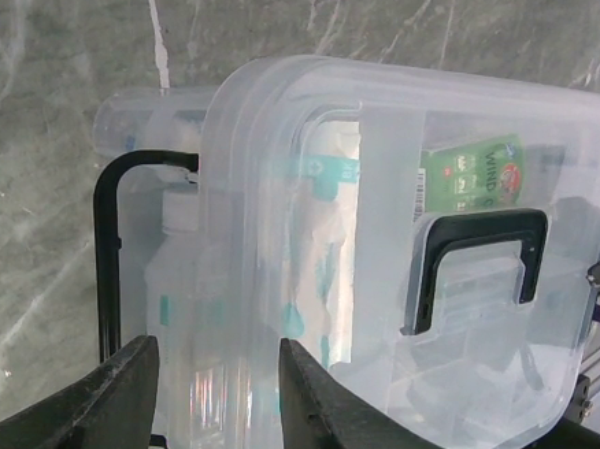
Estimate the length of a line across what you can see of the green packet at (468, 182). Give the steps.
Actual size ~ 2.4 cm
Edge pixels: (463, 145), (472, 210)
Size in pixels = sqrt((472 - 463)**2 + (210 - 145)**2) = 66 px
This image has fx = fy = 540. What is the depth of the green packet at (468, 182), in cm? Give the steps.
Depth = focal length * actual size / size in pixels = 540 * 2.4 / 66 = 19.6 cm
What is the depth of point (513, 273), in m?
0.210
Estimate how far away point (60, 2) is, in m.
0.215
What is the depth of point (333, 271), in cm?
15.9
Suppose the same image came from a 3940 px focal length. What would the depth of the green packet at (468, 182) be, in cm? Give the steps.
Depth = focal length * actual size / size in pixels = 3940 * 2.4 / 66 = 143.3 cm
